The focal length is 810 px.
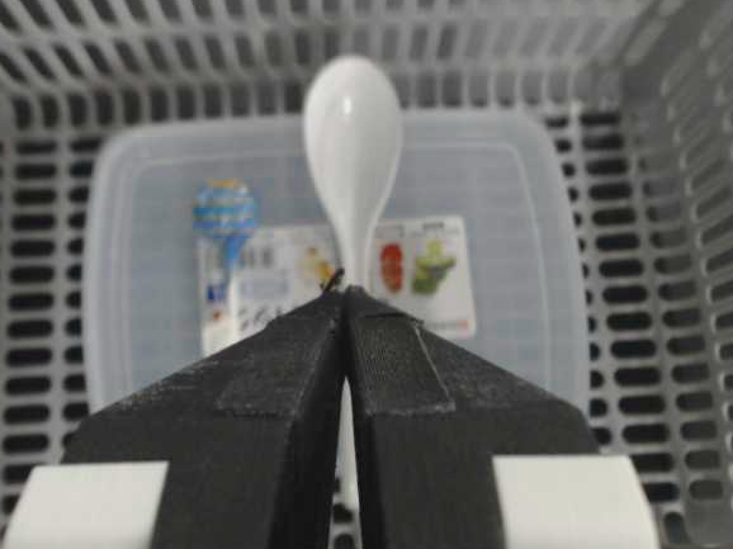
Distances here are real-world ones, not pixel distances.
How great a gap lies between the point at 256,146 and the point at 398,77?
110mm

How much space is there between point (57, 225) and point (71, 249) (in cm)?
1.4

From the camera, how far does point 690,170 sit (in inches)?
16.08

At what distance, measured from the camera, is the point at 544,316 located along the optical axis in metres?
0.341

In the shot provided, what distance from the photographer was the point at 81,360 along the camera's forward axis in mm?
390

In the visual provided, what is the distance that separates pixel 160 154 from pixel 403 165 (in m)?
0.107

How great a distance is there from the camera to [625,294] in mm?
421

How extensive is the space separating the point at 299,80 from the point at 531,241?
15.9 cm

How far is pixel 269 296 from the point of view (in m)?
0.337

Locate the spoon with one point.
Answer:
(351, 126)

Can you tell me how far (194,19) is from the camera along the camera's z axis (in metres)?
0.375

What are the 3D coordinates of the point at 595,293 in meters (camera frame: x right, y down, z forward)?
(0.118, 0.010, 0.417)

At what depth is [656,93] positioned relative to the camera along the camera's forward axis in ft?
1.400

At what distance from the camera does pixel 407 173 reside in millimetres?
355

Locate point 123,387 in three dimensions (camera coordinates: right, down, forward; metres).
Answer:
(-0.098, 0.046, 0.325)

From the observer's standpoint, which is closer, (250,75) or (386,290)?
(386,290)
